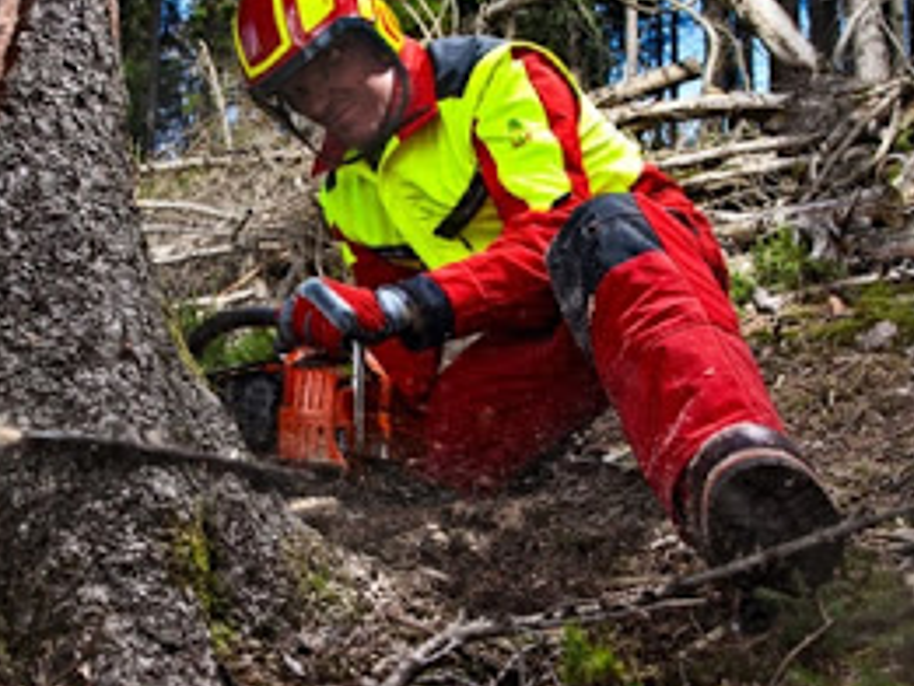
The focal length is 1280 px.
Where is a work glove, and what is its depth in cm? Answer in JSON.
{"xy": [365, 316], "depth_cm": 193.7}
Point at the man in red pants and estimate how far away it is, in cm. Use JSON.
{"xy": [523, 264], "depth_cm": 190.8}
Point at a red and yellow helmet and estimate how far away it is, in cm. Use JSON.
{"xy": [306, 12], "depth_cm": 208.5}
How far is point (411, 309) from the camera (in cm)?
191.9
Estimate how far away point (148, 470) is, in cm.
121.0
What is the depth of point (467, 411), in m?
2.219
